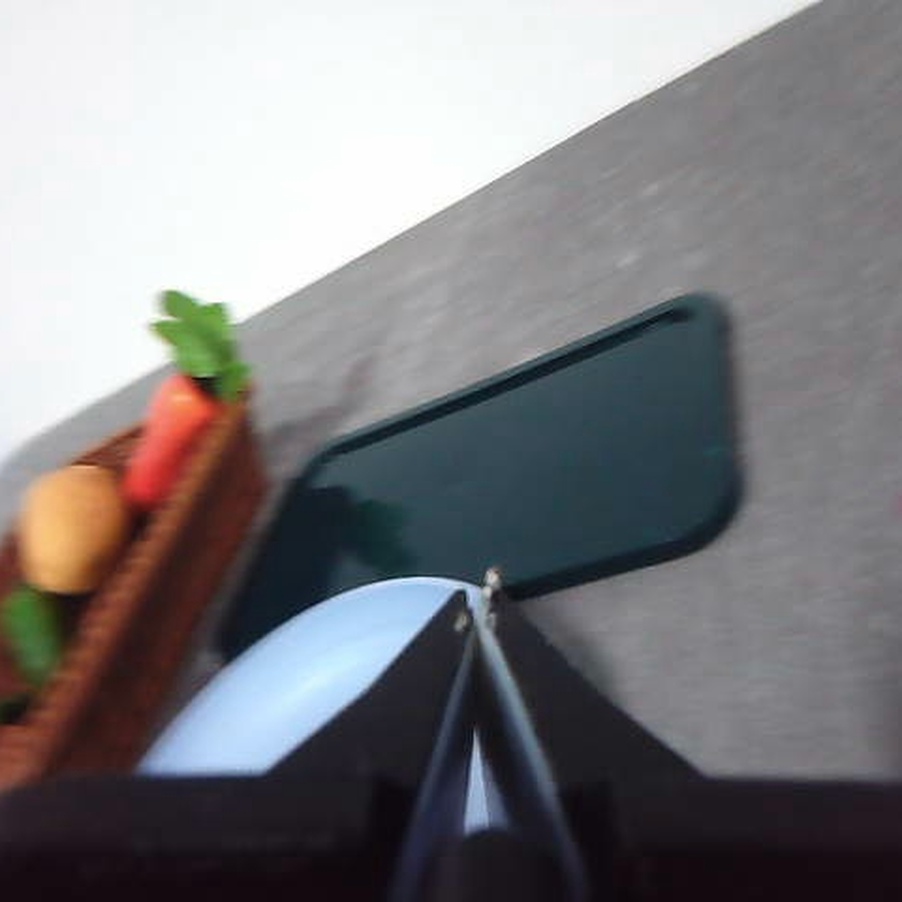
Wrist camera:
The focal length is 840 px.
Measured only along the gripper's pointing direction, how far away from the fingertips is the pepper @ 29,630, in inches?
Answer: Around 10.9in to go.
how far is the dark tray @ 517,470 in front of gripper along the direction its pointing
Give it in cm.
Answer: Looks like 24.2cm.
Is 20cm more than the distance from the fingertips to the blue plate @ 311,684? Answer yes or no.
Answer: No
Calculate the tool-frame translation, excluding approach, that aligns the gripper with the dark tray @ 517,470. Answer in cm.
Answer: It's 1.9cm right and 7.7cm down in the gripper's frame.
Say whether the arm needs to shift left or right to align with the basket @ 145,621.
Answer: Left, judging by the image.
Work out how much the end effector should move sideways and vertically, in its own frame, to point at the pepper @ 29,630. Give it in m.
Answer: To center the pepper @ 29,630 on the tool axis, the gripper moves 0.240m left and 0.185m down.
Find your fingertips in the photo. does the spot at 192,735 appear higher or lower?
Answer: The spot at 192,735 is lower in the photo.
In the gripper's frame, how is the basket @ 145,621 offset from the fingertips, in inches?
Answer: Using the gripper's own axes, the move from the fingertips to the basket @ 145,621 is 5.9in left, 5.6in down and 8.6in forward.
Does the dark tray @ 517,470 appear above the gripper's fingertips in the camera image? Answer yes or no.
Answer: Yes.
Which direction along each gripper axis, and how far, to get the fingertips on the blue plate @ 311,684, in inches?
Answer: Shift 2.7in left, 5.7in down and 6.9in forward.
